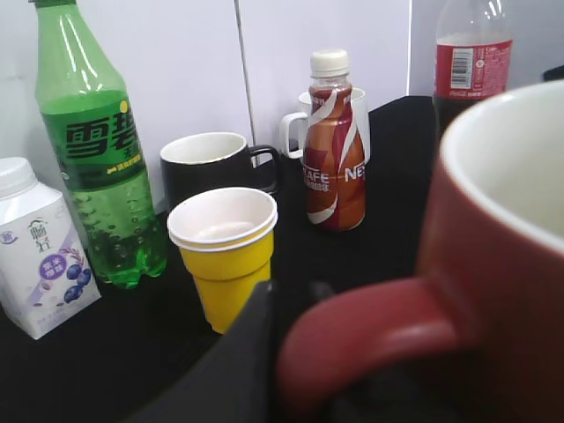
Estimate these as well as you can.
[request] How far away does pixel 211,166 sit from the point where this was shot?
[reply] Roughly 0.372 m.
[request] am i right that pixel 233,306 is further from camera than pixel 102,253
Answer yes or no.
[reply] No.
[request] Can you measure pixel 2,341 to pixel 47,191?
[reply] Roughly 0.113 m.
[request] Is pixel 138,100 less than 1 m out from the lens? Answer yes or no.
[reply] Yes.
